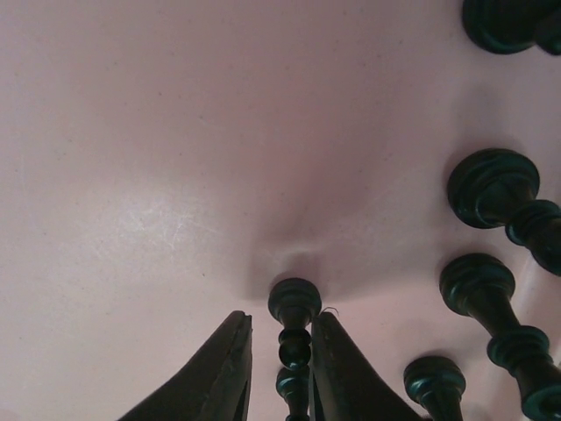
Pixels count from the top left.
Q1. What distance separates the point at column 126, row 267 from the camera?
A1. 10.2 centimeters.

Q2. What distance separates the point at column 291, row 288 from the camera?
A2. 10.0 centimeters.

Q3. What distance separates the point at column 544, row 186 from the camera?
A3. 8.5 centimeters.

